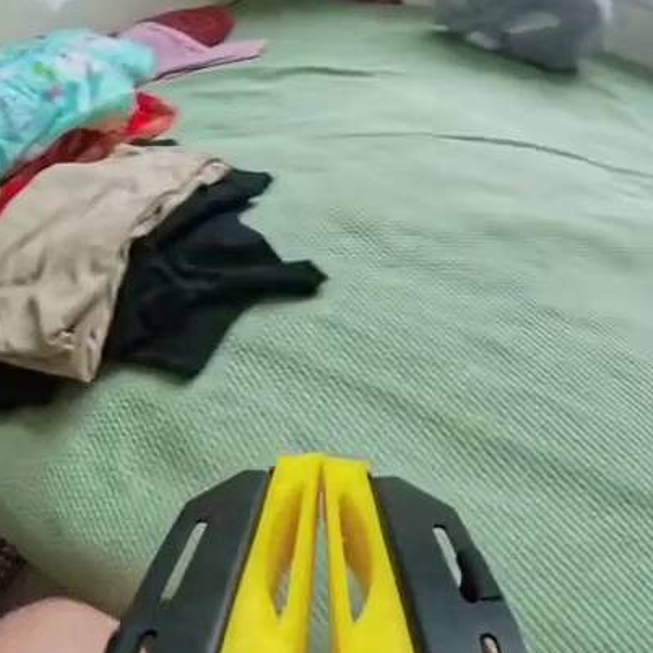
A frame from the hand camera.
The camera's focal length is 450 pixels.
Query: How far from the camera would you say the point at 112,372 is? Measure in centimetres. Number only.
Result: 41.5
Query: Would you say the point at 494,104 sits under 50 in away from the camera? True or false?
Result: True
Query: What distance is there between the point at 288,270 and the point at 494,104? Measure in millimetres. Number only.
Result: 594
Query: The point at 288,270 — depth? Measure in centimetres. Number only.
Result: 44.5
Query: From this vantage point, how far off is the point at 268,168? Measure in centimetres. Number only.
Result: 61.3
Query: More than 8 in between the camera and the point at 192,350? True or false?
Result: True
